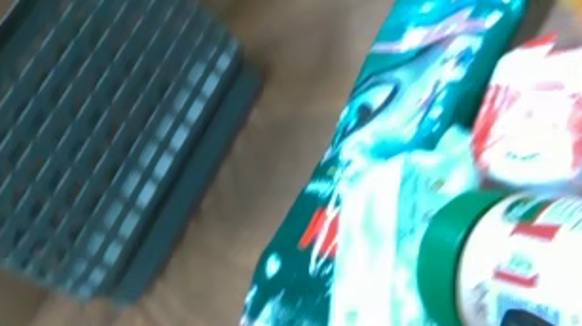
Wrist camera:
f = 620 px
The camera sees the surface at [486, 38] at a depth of 39.5 cm.
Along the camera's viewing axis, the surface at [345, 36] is 61.1 cm out.
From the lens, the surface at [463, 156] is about 32.1 cm away.
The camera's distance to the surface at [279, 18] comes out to 80.4 cm.
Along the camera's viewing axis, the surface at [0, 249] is 54.9 cm out.
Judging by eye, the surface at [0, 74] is 53.8 cm from the camera.
